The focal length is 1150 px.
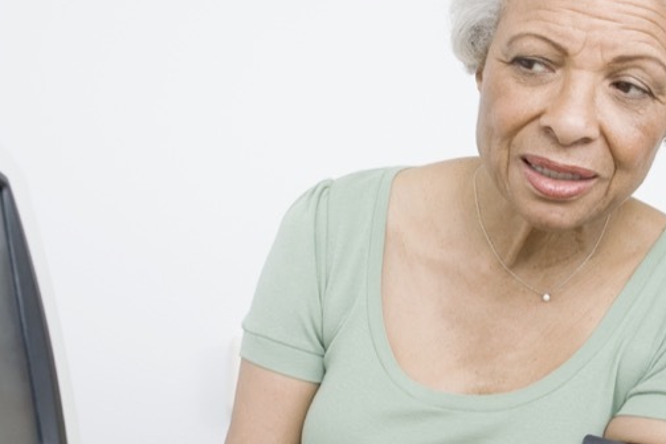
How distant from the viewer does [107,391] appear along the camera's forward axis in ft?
8.68

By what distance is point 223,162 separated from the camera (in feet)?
8.94

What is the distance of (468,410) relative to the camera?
1.23m

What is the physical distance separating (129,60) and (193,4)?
0.65 ft

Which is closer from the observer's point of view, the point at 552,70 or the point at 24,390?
the point at 24,390

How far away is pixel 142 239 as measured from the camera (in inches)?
106

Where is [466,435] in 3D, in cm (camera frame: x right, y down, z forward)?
(14, 23, 121)

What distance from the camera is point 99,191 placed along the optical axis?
2708 mm

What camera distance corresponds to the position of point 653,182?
8.92ft

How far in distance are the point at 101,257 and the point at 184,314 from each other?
23 cm

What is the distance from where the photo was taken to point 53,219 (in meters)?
2.70

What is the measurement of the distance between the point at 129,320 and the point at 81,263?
0.17 metres

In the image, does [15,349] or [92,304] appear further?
[92,304]

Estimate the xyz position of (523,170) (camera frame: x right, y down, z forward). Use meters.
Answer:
(0.21, -0.06, 1.25)

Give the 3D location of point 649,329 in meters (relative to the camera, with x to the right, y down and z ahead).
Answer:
(0.35, 0.12, 1.23)

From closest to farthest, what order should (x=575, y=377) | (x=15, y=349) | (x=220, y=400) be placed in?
(x=15, y=349)
(x=575, y=377)
(x=220, y=400)

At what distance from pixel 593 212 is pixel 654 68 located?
168mm

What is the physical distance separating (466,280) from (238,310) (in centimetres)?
137

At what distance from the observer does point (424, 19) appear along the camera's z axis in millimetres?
2770

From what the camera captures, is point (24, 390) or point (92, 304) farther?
point (92, 304)

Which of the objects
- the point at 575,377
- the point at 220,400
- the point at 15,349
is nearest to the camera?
the point at 15,349

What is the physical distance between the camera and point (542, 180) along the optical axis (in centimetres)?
123

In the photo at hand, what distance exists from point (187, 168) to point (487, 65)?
1.47 m
